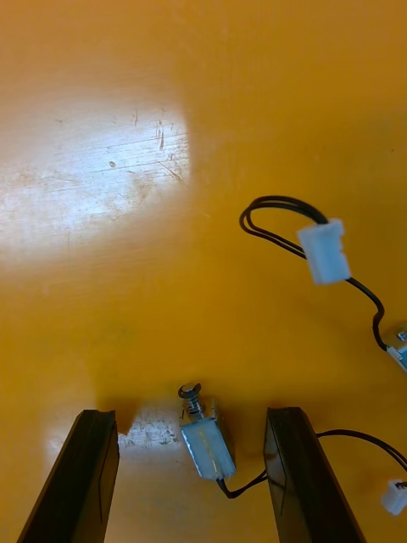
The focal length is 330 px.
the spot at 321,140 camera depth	86 mm
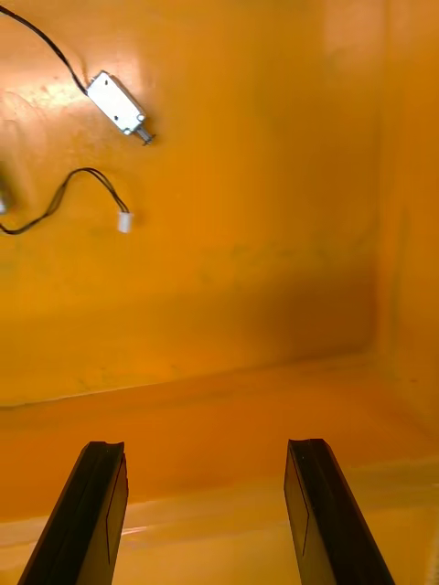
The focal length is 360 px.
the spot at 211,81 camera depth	138 mm
